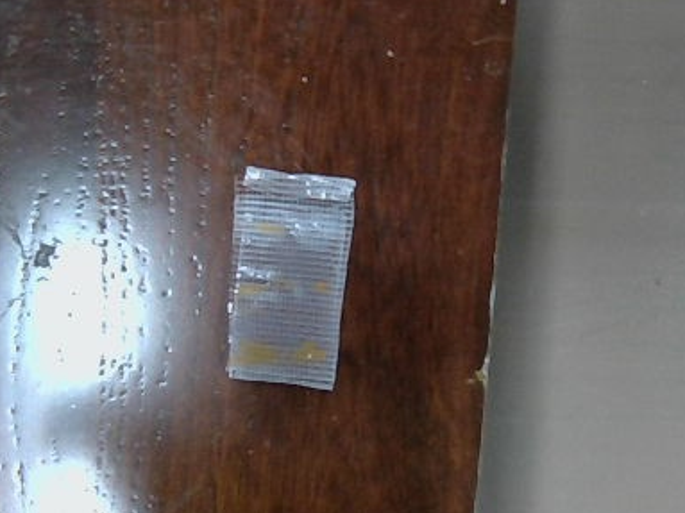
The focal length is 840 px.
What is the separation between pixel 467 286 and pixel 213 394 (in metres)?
0.08

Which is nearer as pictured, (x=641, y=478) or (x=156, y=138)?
(x=156, y=138)

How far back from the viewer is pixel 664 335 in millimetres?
452

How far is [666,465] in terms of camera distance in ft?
1.52

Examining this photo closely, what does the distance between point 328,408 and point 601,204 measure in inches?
9.84

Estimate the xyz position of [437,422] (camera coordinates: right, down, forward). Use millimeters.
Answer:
(28, 49, 247)

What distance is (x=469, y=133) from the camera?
0.24 meters

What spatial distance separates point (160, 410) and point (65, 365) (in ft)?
0.10

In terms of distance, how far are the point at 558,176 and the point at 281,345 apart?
0.24m

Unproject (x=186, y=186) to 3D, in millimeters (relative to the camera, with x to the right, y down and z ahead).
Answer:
(-44, -20, 236)

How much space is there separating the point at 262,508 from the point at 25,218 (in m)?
0.11

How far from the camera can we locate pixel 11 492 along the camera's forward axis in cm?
24.5

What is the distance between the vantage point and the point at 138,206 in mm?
235

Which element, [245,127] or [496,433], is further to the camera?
[496,433]

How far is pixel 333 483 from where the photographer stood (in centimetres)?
25.0

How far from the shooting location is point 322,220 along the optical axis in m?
0.24

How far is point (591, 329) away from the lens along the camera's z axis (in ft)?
1.48

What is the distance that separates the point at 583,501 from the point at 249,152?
0.32 m

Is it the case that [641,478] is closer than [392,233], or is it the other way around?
[392,233]

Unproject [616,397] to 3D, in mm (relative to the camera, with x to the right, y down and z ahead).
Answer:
(148, 77, 455)

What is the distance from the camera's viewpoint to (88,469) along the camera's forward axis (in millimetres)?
246
